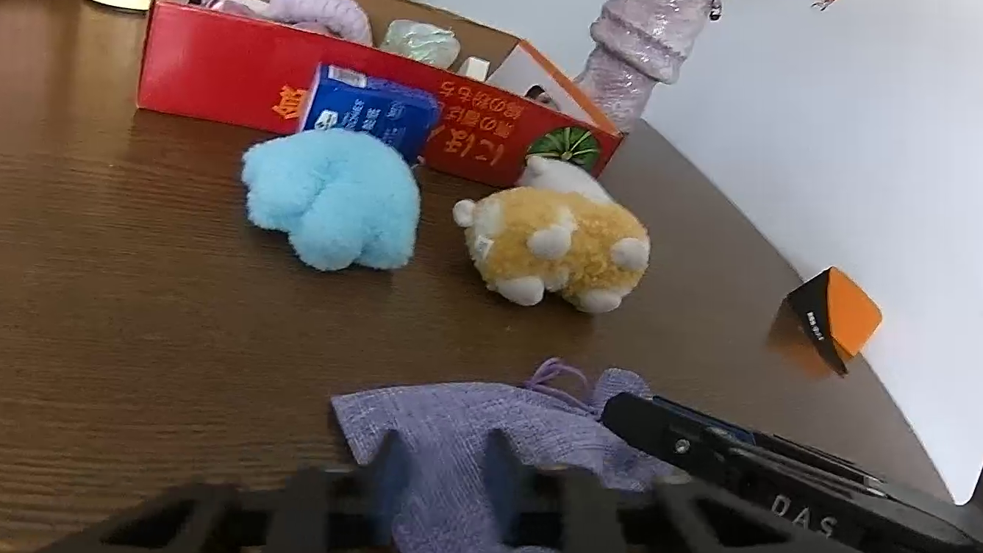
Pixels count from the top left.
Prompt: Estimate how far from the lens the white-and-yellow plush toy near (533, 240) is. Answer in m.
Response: It's about 0.25 m away.

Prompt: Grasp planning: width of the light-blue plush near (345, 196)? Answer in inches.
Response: Around 3 in across.

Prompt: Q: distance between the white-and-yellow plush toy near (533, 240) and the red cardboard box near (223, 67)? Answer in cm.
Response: Looks like 19 cm.

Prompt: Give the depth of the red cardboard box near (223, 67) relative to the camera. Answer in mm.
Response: Roughly 266 mm.

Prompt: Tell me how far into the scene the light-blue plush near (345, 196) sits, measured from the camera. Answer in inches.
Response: It's about 9 in away.

